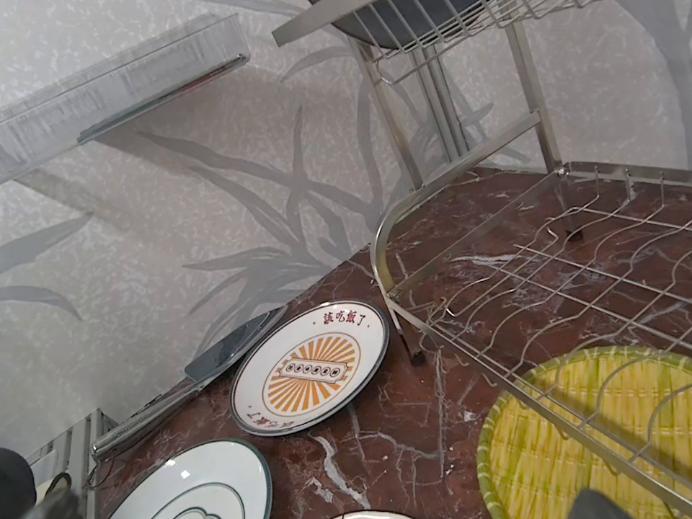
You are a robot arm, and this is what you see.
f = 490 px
Is the yellow plate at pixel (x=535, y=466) less than 20 cm from the gripper's fingertips? (yes/no) -> No
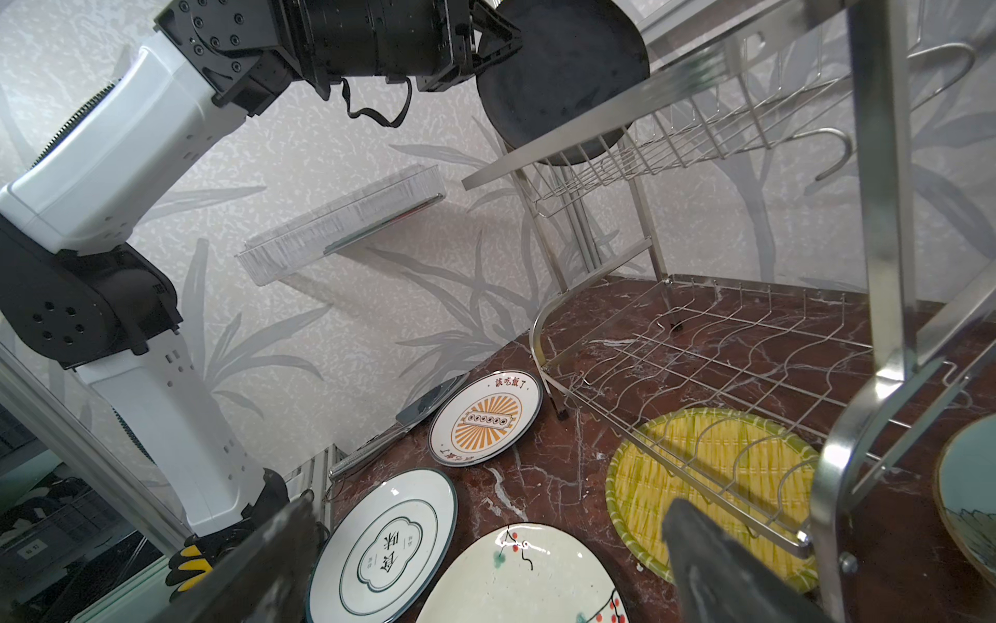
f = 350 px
Is the yellow plate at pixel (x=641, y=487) less than 80 cm from the gripper's fingertips? (yes/no) -> Yes
